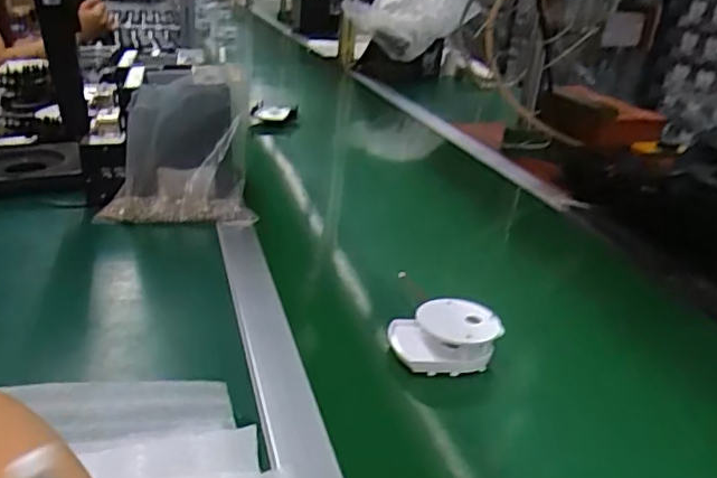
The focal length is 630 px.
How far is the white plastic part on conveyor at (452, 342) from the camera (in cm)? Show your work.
Opposite edges: (386, 333), (504, 333)
Actual span ≈ 9.5 cm
Span in pixels = 504 − 386 = 118 px
Depth = focal length × actual span ÷ span in pixels = 630 × 9.5 ÷ 118 = 50.7 cm
